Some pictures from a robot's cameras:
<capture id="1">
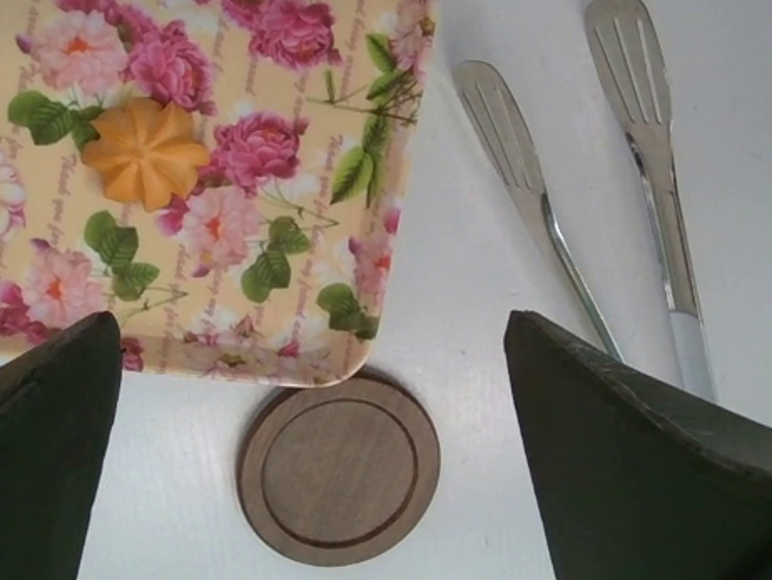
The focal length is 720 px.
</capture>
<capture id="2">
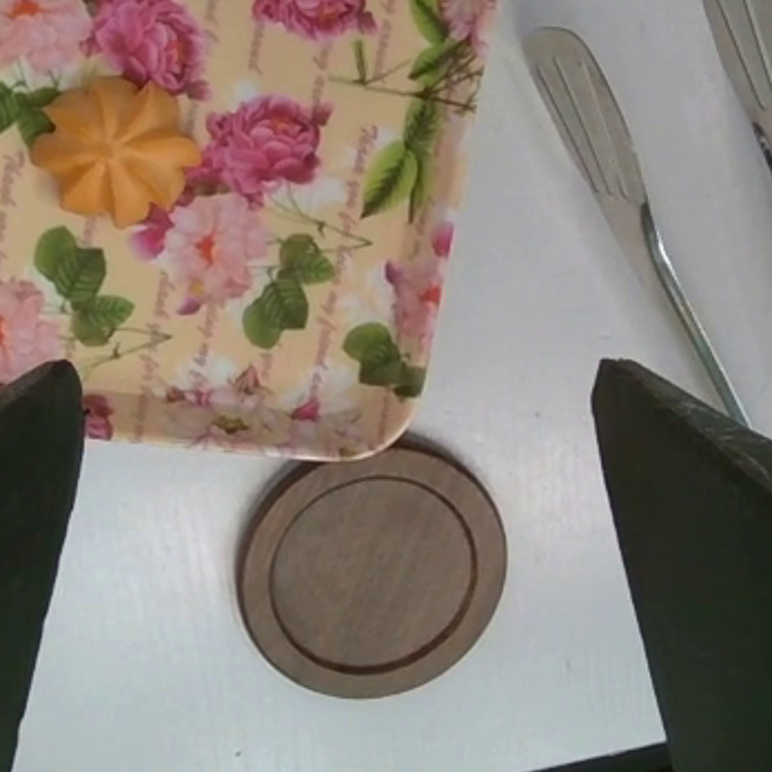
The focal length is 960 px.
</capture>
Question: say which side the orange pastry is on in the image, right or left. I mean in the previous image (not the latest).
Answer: left

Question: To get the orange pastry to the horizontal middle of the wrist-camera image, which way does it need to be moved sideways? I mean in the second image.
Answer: right

